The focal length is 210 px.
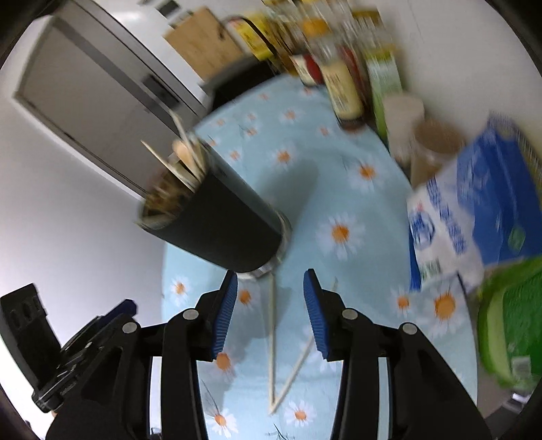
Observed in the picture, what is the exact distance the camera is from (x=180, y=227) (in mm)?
167

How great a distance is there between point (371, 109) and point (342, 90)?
0.210ft

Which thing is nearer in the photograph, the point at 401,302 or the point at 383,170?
the point at 401,302

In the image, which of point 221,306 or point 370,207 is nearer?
point 221,306

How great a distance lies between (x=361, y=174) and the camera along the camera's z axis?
269 millimetres

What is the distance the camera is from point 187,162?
21.5cm

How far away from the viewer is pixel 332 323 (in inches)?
2.95

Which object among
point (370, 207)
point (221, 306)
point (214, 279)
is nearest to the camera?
point (221, 306)

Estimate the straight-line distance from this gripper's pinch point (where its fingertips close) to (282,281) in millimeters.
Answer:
139

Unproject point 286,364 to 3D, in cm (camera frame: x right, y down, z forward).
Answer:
(2.1, 16.7, 20.8)

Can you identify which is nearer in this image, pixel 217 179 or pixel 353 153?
pixel 217 179

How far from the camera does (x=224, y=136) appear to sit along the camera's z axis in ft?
1.693

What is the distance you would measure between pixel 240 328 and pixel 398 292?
205mm

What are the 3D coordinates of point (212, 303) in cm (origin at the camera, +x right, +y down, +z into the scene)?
(-2.6, 3.7, 9.0)

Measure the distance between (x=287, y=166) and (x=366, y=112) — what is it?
0.168 m

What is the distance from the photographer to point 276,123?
1.395 ft

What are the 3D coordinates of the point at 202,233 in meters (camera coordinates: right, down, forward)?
(-0.060, 0.008, 0.183)

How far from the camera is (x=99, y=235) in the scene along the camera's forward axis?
1088 millimetres

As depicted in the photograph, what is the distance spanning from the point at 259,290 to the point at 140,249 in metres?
1.511

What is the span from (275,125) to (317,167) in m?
0.180

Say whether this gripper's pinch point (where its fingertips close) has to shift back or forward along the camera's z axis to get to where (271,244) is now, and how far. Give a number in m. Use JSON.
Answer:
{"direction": "forward", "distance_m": 0.129}

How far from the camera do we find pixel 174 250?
1.323 ft

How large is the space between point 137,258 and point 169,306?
129.4 cm

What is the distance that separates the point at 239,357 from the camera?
23.8cm

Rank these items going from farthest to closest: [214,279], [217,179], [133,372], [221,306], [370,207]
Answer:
1. [214,279]
2. [370,207]
3. [217,179]
4. [221,306]
5. [133,372]

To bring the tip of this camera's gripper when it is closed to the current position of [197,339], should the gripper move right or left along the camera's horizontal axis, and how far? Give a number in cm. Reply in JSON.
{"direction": "left", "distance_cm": 2.9}

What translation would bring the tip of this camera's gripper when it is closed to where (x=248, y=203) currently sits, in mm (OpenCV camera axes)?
(-22, -59, 86)
